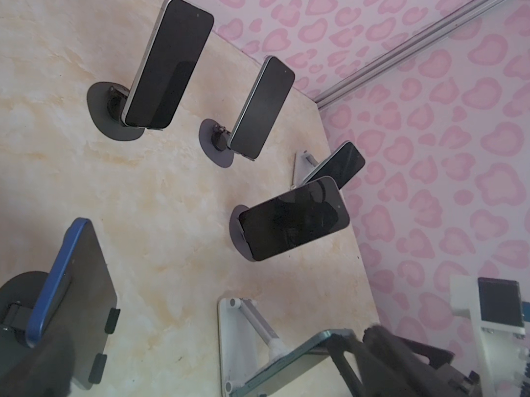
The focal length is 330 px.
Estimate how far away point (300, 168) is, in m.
0.738
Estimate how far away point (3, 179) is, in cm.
31.2
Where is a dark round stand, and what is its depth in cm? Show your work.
Location: (106, 97)
Opposite edges: (100, 81), (125, 140)
Apparent size = sqrt((125 - 100)^2 + (140 - 81)^2) = 64 px
Real size: about 8.2 cm
Depth = focal length * real size / apparent size = 330 * 8.2 / 64 = 42.3 cm
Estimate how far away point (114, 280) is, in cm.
35.1
